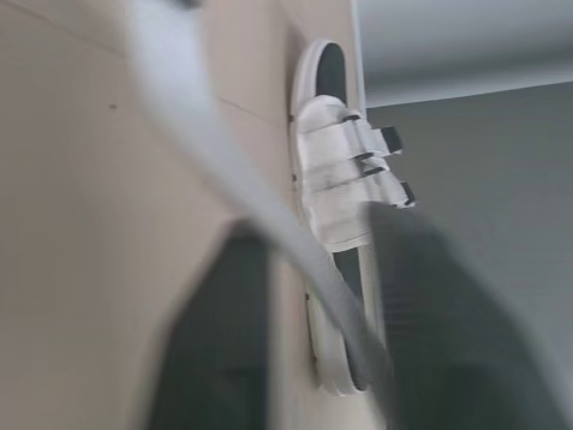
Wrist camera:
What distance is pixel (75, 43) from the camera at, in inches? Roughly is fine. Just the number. 5
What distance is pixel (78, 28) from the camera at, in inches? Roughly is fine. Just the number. 5
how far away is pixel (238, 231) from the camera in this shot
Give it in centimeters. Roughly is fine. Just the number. 8
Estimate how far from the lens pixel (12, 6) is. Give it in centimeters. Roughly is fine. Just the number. 12
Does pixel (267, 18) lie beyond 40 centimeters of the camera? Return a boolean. false
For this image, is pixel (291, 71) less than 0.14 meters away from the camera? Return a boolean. false
